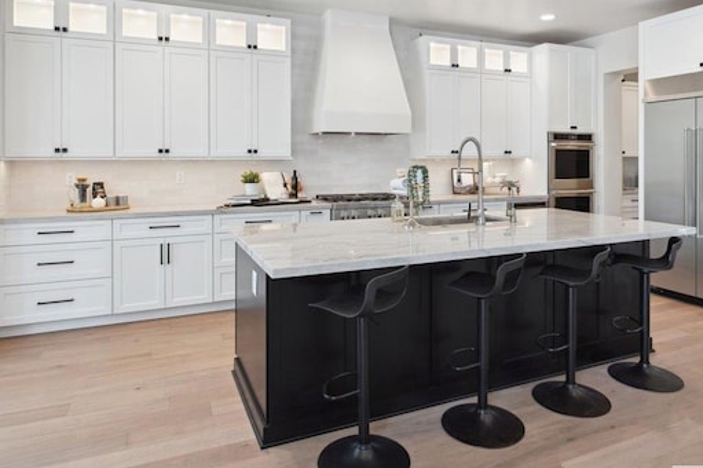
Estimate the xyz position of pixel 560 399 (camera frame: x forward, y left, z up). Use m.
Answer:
(2.76, -1.13, -0.89)

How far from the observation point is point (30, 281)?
4030 millimetres

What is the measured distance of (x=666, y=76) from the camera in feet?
15.0

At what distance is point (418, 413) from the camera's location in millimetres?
2694

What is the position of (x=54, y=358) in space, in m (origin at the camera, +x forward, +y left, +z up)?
(3.61, 2.01, -0.84)

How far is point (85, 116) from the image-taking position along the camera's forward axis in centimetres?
432

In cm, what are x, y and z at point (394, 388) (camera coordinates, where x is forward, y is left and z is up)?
(268, -22, -80)

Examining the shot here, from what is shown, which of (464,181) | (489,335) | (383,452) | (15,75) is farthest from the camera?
(464,181)

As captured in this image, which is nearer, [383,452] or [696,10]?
[383,452]

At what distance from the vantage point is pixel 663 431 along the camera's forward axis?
2.46 meters

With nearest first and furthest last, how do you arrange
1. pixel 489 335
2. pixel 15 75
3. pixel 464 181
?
pixel 489 335
pixel 15 75
pixel 464 181

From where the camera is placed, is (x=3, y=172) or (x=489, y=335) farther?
(x=3, y=172)

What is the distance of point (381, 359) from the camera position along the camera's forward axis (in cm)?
263

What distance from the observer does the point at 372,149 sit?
5694 millimetres

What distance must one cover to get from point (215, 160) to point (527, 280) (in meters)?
3.31

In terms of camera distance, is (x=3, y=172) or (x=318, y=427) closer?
(x=318, y=427)

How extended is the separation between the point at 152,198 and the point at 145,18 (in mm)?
1607

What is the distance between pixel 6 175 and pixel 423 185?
356cm

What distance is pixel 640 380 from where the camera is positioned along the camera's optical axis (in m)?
2.97

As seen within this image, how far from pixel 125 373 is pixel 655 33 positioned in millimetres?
5299

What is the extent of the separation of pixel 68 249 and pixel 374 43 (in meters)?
3.39

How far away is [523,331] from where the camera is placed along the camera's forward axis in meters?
3.01

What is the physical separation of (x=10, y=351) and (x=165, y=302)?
1105 mm
